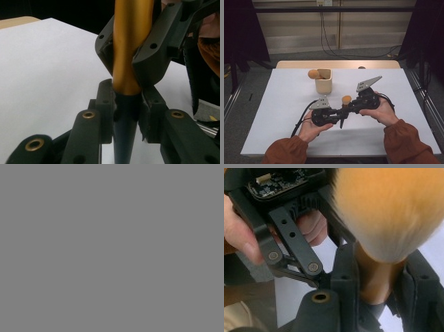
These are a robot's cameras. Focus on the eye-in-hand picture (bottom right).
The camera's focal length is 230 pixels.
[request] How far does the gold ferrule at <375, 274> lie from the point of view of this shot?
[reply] Depth: 3.3in.
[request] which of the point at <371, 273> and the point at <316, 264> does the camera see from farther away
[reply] The point at <316, 264> is the more distant one.
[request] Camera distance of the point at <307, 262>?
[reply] The depth is 4.8in.
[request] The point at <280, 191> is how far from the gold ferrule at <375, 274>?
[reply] That's roughly 3.4in.
